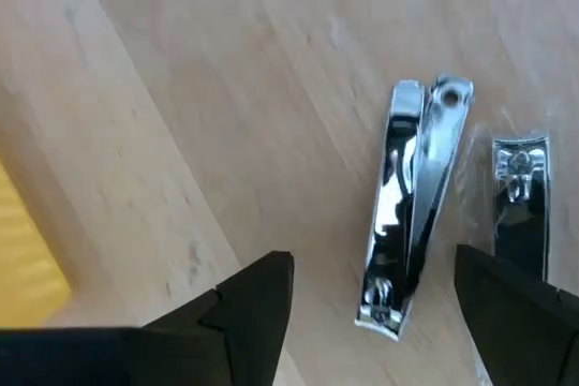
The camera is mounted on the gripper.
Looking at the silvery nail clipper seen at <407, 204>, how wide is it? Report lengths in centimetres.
Around 1.9 cm, I'd say.
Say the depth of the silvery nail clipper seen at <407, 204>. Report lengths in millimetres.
Its depth is about 101 mm.
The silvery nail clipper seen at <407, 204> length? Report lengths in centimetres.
About 7.7 cm, I think.
